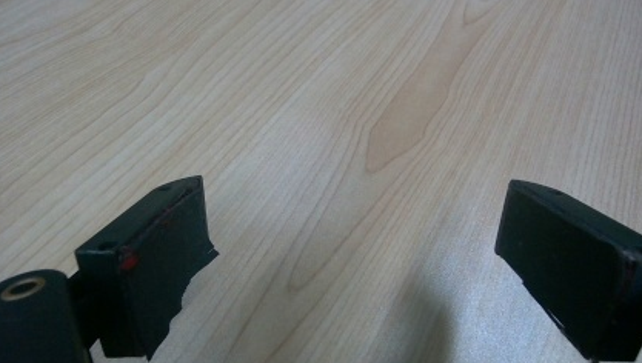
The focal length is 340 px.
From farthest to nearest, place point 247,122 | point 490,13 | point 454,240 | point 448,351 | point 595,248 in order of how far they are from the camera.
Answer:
point 490,13
point 247,122
point 454,240
point 448,351
point 595,248

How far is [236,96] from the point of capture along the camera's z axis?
170mm

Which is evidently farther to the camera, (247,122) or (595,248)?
(247,122)

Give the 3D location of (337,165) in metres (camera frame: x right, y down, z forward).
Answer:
(0.007, -0.007, 0.147)

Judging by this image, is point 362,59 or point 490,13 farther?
point 490,13

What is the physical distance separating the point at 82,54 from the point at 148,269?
0.603 ft

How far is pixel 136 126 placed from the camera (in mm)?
160

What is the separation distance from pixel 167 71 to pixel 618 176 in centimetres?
22.4

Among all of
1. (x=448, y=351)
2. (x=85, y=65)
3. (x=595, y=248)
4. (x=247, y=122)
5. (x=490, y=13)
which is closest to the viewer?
(x=595, y=248)

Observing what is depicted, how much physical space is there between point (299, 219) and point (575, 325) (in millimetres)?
90

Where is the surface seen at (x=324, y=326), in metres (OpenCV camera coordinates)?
(0.001, 0.049, 0.112)

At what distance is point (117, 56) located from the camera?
189 millimetres

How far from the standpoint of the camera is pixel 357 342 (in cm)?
10.9

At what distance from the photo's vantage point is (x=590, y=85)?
0.174 meters

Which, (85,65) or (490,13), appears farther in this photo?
(490,13)

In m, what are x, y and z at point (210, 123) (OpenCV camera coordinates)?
(-0.053, -0.028, 0.161)

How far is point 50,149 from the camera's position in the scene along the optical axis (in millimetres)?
152

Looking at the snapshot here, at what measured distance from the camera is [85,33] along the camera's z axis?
201 millimetres

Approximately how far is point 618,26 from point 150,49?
27.8 centimetres

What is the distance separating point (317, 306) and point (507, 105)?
135 mm

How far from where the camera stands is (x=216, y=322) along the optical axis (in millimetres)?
112

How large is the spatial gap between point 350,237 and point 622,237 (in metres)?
0.081

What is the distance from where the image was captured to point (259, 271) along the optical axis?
0.122 metres
